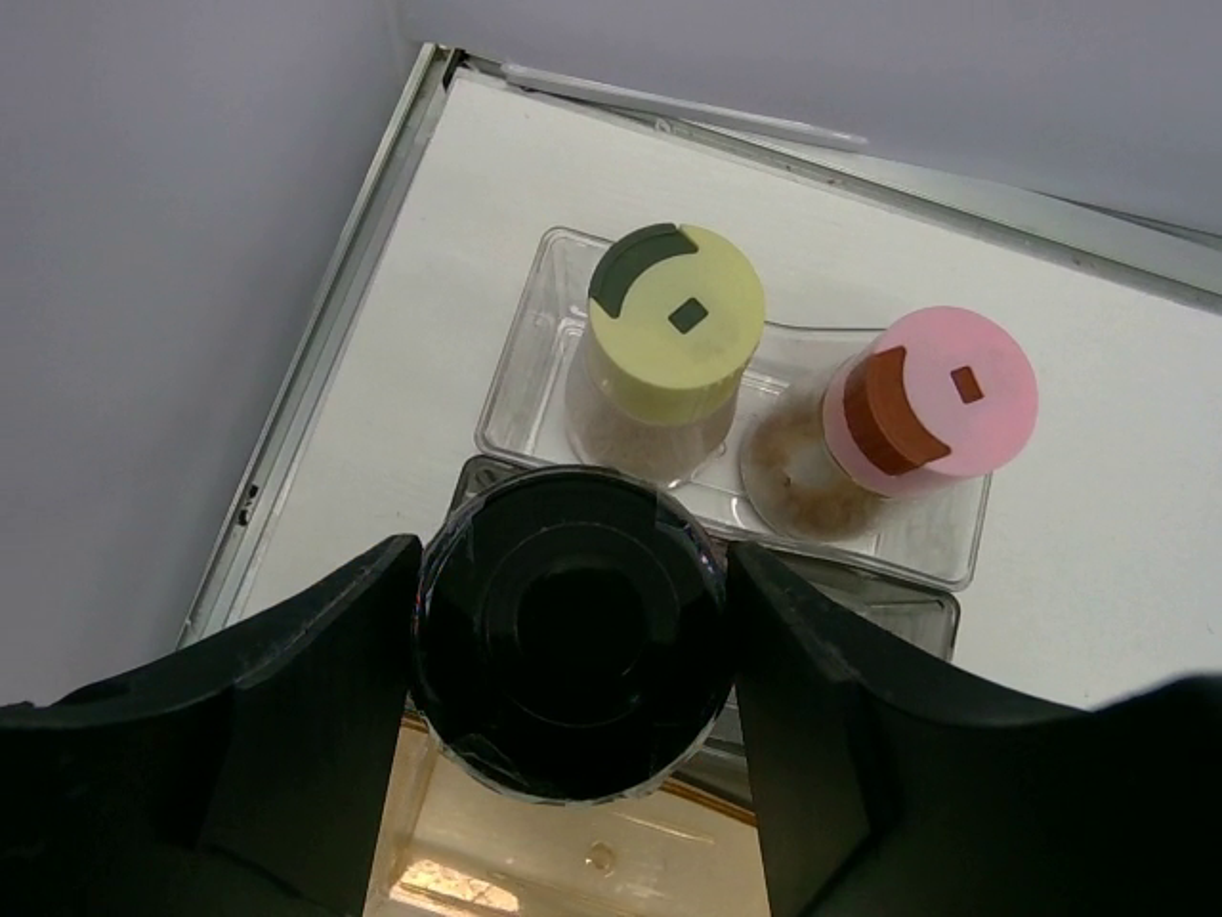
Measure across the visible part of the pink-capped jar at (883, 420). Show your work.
Physical span ≈ 4.1 cm
Edge pixels: (848, 362), (926, 491)
Span in the image = √((926 − 848)² + (491 − 362)²) = 151 px
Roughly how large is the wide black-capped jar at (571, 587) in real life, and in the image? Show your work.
Physical span ≈ 5.4 cm
Edge pixels: (571, 469), (571, 799)
Span in the image = 799 − 469 = 330 px
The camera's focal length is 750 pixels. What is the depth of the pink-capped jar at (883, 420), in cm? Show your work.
Depth = focal length × physical span ÷ span in the image = 750 × 4.1 ÷ 151 = 20.4 cm
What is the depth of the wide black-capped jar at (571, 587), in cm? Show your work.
Depth = focal length × physical span ÷ span in the image = 750 × 5.4 ÷ 330 = 12.3 cm
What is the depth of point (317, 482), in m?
0.30
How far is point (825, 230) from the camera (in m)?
0.32
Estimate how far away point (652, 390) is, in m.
0.20
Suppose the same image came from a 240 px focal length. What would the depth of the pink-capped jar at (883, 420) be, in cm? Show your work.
Depth = focal length × physical span ÷ span in the image = 240 × 4.1 ÷ 151 = 6.5 cm
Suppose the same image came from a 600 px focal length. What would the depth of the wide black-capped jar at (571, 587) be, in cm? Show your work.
Depth = focal length × physical span ÷ span in the image = 600 × 5.4 ÷ 330 = 9.8 cm
